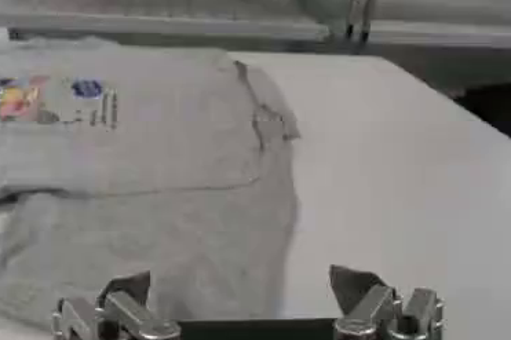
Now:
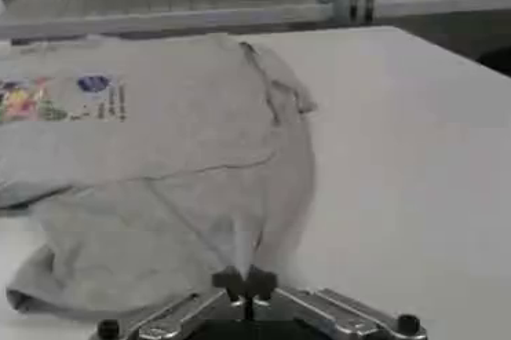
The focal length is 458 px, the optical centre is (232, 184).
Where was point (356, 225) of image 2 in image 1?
[324, 256]
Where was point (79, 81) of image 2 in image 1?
[74, 85]
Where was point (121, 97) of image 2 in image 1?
[114, 105]
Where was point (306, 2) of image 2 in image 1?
[304, 21]
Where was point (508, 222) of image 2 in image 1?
[465, 266]
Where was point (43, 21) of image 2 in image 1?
[43, 13]
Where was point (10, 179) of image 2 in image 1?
out of view
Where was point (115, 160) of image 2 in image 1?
[102, 170]
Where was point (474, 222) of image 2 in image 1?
[434, 263]
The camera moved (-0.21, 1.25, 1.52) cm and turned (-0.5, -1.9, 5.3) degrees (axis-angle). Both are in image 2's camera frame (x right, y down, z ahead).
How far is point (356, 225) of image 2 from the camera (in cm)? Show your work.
Match in image 1: (324, 256)
Lens distortion: small
Corrected for the turn = (324, 256) rotated by (0.5, 1.9, -5.3) degrees = (346, 243)
Disparity in y = 243 - 225 = 18 px
Pixels from centre = 243 - 184 = 59 px
Depth = (focal length × move down - pixels from centre × move ahead) / disparity = (458 × 1.25 - 59 × 1.52) / 18 = (572.5 - 89.68) / 18 = 482.82 / 18 = 26.8 cm
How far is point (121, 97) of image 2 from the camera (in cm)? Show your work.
Match in image 1: (114, 105)
Lens distortion: small
Corrected for the turn = (114, 105) rotated by (0.5, 1.9, -5.3) degrees = (123, 112)
Disparity in y = 112 - 97 = 15 px
Pixels from centre = 112 - 184 = -72 px
Depth = (focal length × move down - pixels from centre × move ahead) / disparity = (458 × 1.25 - (-72) × 1.52) / 15 = (572.5 - (-109.44)) / 15 = 681.94 / 15 = 45.5 cm
